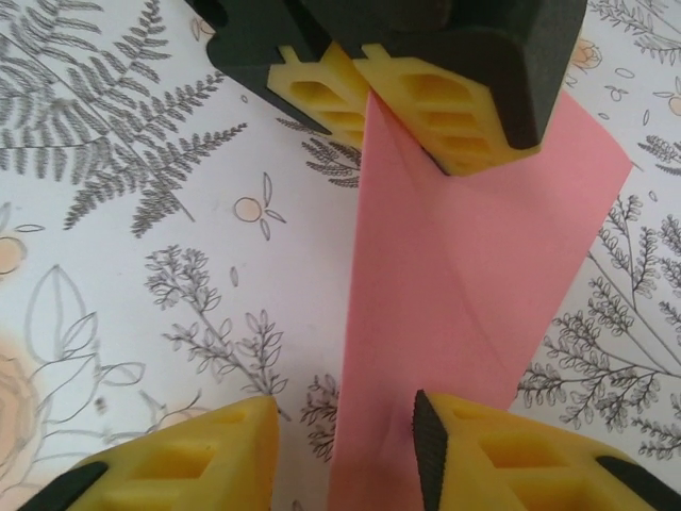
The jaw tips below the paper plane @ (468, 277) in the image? Yes.
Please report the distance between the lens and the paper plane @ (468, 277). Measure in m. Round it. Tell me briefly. 0.12 m from the camera.
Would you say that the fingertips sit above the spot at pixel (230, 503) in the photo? Yes.
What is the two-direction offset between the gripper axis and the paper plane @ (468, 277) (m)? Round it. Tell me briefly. I'd say 0.04 m right and 0.01 m up.
